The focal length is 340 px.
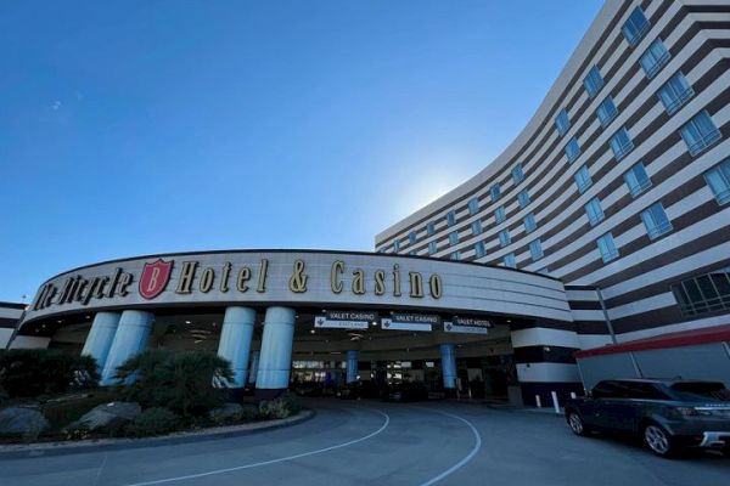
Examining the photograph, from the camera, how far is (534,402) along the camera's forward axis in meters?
22.7

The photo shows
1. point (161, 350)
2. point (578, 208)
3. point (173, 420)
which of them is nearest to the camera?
point (173, 420)

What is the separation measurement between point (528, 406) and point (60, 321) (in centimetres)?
3714

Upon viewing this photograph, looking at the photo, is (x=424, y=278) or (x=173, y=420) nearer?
(x=173, y=420)

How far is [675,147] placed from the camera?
21.2m

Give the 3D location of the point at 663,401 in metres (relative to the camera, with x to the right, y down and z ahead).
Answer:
(7.40, 3.93, 8.32)

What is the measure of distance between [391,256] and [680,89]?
21186 millimetres

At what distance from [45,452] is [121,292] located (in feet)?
50.4

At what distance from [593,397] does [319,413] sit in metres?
14.5

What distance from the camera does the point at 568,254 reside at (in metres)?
30.2

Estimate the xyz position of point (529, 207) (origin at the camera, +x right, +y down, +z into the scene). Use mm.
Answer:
(17604, -3833, 35875)

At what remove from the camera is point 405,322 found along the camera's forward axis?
839 inches

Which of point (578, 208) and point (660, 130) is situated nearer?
point (660, 130)

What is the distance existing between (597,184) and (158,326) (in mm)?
38860

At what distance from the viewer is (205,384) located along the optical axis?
47.3 ft

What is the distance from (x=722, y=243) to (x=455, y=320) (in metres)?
14.9

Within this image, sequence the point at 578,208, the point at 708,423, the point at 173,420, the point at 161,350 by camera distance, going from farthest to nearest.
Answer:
the point at 578,208 > the point at 161,350 > the point at 173,420 > the point at 708,423

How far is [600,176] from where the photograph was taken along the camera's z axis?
27.2m

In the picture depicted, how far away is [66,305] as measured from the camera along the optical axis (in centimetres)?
2488

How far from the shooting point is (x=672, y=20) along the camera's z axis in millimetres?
22000

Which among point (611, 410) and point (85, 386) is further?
point (85, 386)

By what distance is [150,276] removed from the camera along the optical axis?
2238 centimetres

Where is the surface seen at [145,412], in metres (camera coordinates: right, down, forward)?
(-8.13, 6.29, 12.45)
